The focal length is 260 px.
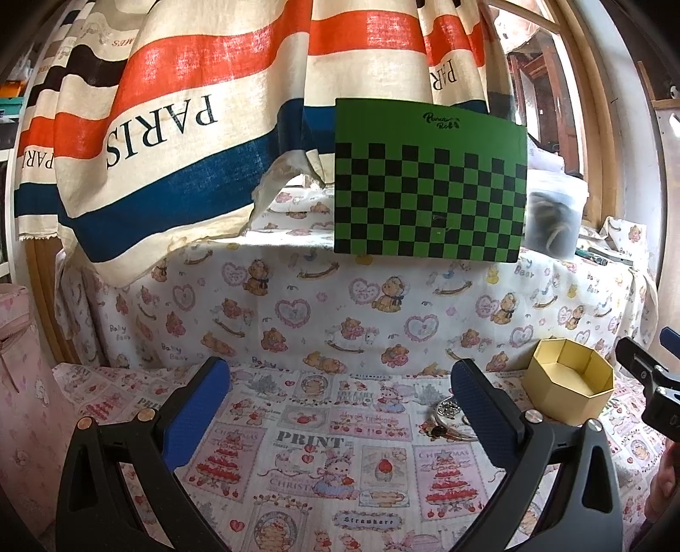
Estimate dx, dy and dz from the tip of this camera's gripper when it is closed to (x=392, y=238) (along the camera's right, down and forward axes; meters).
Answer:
(0.044, -0.072, 0.079)

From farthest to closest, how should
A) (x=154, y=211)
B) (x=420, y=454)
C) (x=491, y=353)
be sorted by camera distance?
1. (x=491, y=353)
2. (x=154, y=211)
3. (x=420, y=454)

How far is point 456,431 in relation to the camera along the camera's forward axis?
191mm

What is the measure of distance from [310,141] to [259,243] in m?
0.125

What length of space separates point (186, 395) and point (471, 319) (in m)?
0.262

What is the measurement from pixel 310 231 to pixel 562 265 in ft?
1.018

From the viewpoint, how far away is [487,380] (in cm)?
8.3

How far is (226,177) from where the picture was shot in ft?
0.742

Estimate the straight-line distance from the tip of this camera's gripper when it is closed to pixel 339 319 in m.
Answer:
0.128

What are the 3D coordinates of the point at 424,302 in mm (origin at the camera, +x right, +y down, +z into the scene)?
(86, 19, 248)

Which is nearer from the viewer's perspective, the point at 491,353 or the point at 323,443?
the point at 323,443

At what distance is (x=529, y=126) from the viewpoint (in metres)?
0.710

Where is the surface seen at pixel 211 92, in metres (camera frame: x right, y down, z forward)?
(-0.127, -0.192, 0.187)

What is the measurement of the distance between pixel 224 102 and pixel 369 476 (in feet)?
1.170

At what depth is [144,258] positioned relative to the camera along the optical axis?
9.13 inches

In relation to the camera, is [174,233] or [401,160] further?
[174,233]

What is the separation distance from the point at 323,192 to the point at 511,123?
0.246 m

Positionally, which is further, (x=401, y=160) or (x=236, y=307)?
(x=236, y=307)

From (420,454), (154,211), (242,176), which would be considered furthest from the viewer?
(242,176)

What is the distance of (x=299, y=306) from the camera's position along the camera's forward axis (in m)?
0.259

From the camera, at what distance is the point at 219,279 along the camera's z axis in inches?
10.09

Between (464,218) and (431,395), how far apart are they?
176 mm

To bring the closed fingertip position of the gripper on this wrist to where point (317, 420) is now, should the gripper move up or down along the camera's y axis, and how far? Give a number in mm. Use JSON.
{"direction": "down", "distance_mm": 86}

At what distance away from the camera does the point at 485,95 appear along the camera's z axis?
21.4 cm

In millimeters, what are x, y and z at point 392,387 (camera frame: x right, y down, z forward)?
(56, 108, 254)

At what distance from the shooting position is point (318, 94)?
0.260 m

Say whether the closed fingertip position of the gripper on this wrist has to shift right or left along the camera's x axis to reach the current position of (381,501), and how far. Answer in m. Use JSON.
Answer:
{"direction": "right", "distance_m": 0.029}
